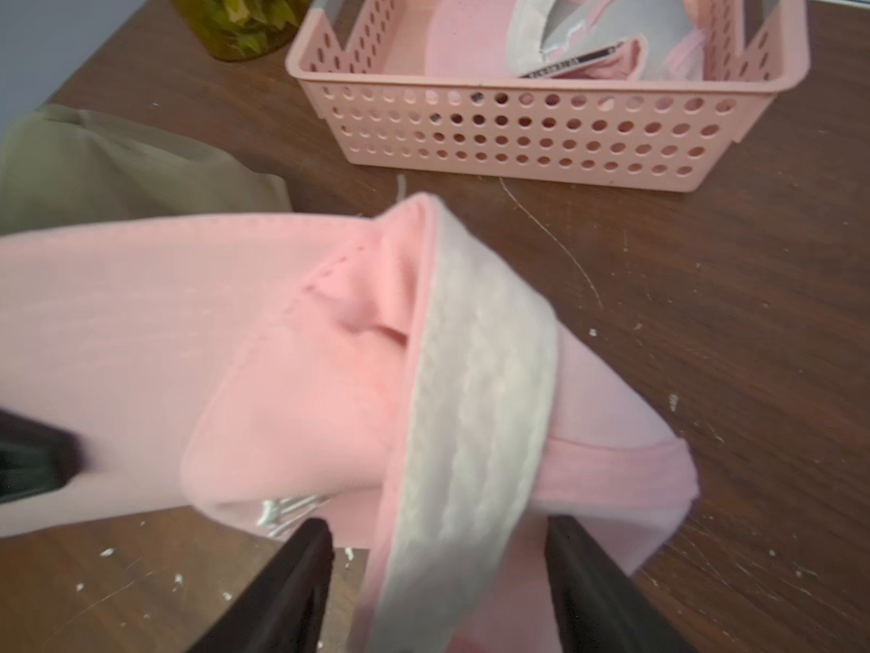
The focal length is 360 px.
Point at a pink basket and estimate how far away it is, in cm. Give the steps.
Pixel: (640, 134)
Endpoints: (308, 95), (775, 95)
Size in pixels = 775 - 308 = 467 px
Physical size ≈ 27.5 cm
Depth = focal length * physical size / size in pixels = 360 * 27.5 / 467 = 21.2 cm
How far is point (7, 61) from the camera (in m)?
0.416
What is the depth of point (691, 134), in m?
0.212
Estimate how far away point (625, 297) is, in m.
0.246
